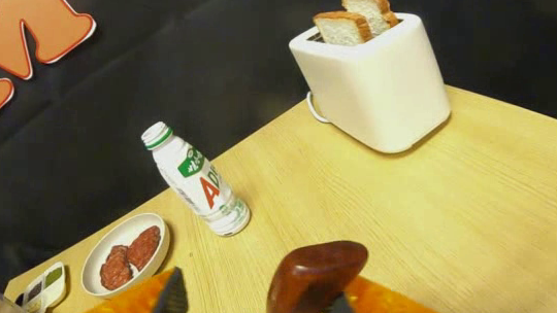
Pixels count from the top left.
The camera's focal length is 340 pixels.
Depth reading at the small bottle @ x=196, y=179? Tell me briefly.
Around 15 in.

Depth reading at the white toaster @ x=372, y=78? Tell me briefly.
Around 13 in.

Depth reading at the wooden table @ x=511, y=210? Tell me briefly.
Around 10 in.

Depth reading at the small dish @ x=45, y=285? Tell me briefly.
Around 21 in.

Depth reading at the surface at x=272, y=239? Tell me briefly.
Around 15 in.

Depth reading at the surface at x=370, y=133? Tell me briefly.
Around 15 in.

